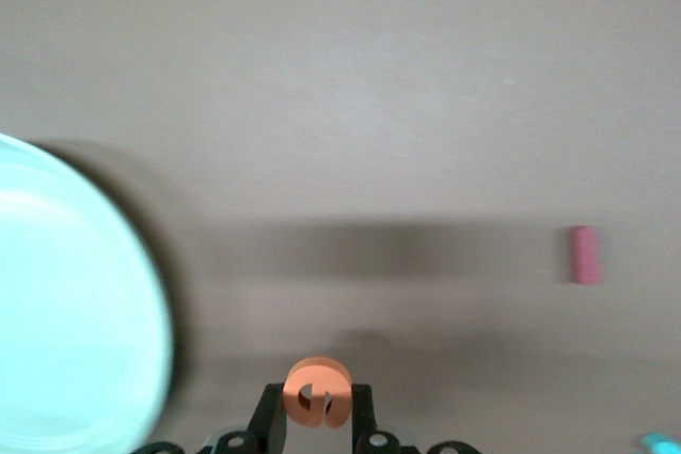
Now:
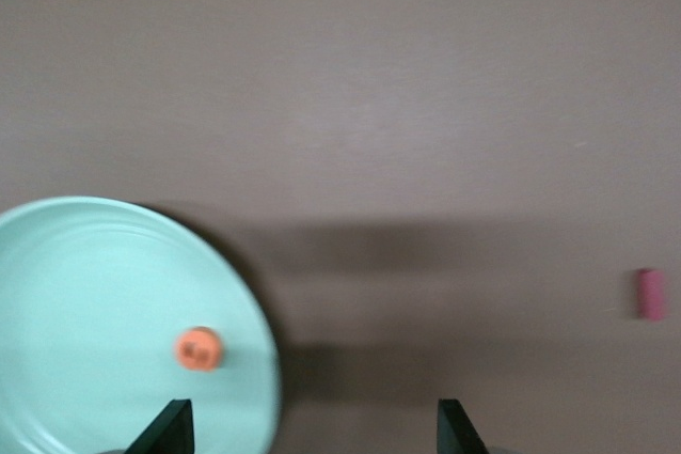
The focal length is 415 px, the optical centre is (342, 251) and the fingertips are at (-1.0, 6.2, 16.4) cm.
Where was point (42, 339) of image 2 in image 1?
out of view
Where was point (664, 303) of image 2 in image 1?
[598, 265]
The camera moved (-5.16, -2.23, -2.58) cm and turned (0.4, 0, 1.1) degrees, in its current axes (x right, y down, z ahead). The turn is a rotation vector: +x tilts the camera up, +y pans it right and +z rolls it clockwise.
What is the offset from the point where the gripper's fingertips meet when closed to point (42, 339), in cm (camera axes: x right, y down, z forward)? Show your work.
In image 1: out of view, so can't triangulate
Estimated depth ≈ 25.2 cm
Right of the camera ≈ -18.5 cm
Down from the camera ≈ 5.4 cm
From the fingertips = (right, down, depth) - fingertips = (-18.5, 5.4, 25.2) - (-1.0, 6.2, 16.4) = (-17.5, -0.8, 8.8) cm
Between the fingers? no
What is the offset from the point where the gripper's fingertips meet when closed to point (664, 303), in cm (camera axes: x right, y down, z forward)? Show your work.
In image 1: (598, 265)
Lens distortion: small
Without the rotation = (598, 265) rotated by (-0.4, 0, -1.1) degrees = (598, 263)
Parallax in x = 598 - 664 = -66 px
Pixels from centre = 598 - 342 = 256 px
Depth = (focal length * move right - pixels from centre * move ahead) / parallax = (415 * (-5.16) - 256 * (-2.58)) / (-66) = (-2141.4 - (-660.48)) / (-66) = -1480.92 / (-66) = 22.4 cm
Right of the camera ≈ 17.6 cm
Down from the camera ≈ 2.8 cm
From the fingertips = (right, down, depth) - fingertips = (17.6, 2.8, 22.4) - (-1.0, 6.2, 16.4) = (18.6, -3.4, 6.0) cm
Between the fingers? no
